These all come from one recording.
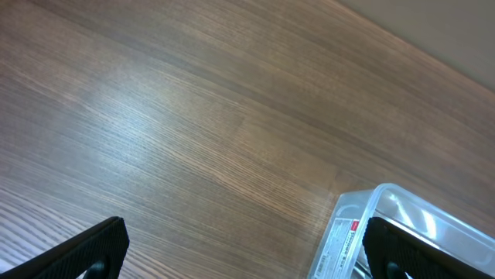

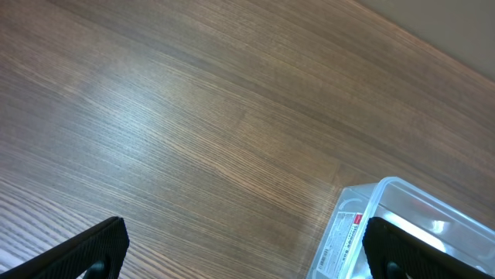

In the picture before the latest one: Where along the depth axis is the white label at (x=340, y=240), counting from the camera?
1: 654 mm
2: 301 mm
2
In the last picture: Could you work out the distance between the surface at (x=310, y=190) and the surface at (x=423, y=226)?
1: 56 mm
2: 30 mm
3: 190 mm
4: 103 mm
3
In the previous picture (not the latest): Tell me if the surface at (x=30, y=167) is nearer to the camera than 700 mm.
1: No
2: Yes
2
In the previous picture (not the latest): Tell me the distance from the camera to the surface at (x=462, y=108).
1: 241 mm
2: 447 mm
2
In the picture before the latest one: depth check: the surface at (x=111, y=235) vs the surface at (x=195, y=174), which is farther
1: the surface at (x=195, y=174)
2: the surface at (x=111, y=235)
1
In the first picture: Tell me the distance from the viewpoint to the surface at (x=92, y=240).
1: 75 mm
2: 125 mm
1
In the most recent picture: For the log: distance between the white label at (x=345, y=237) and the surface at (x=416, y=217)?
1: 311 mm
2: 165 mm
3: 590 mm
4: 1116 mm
2
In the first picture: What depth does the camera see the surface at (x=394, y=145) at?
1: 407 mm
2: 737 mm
1
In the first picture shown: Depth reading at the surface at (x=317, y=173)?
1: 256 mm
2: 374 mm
2
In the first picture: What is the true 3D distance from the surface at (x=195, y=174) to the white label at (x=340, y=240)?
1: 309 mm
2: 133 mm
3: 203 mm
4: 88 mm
3
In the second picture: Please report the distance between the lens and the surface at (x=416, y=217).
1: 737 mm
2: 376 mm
2
